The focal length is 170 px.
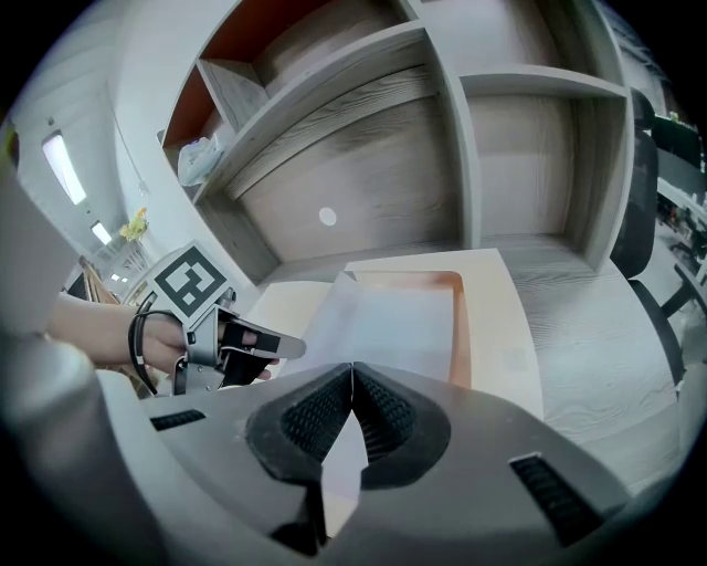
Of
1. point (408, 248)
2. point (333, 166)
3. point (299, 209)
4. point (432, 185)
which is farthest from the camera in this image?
point (299, 209)

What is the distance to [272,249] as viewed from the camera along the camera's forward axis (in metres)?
0.569

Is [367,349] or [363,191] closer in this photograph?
[367,349]

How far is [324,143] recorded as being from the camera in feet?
0.911

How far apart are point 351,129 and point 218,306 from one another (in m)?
0.350

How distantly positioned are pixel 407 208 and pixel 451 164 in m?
0.122

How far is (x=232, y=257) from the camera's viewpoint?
1.529 feet

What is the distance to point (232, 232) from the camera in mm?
460

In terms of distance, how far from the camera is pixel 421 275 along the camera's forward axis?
10.20 inches

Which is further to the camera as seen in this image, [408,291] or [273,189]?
[273,189]

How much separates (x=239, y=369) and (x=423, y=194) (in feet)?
1.362

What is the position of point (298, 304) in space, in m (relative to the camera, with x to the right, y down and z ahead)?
(-0.119, 0.049, 0.356)

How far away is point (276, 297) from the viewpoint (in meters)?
0.410

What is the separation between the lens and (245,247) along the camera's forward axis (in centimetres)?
50.1

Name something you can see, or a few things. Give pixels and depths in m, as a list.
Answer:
- sheet (392, 321): 0.246 m

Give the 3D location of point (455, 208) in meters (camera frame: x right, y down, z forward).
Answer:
(0.204, -0.147, 0.284)

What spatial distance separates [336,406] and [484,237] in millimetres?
393

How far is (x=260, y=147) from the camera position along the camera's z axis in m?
0.282
